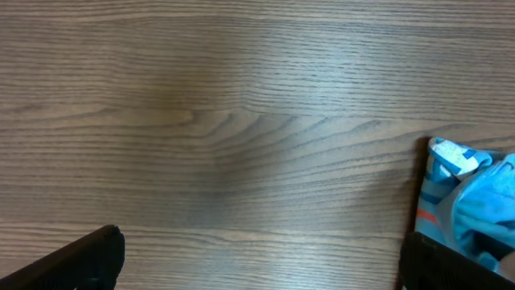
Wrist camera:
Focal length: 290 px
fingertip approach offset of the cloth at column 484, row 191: 14.0 cm
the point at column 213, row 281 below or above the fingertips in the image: Below
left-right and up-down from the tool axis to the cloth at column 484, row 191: Right: 19.8 cm and down: 8.3 cm
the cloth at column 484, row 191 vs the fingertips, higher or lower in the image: Higher
